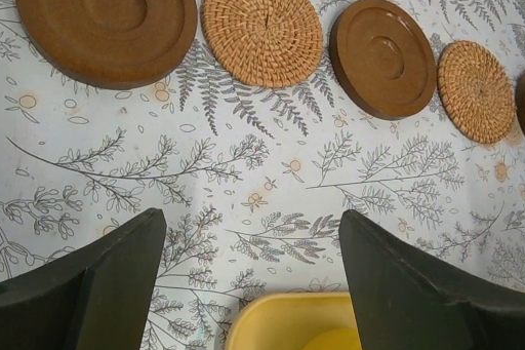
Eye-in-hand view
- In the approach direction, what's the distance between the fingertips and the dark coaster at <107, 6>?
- About 15.9 cm
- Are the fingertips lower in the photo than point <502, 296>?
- Nope
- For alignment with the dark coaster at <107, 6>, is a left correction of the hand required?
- Yep
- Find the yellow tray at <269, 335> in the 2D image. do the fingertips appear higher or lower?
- Higher
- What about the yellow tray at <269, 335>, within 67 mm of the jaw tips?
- Nope
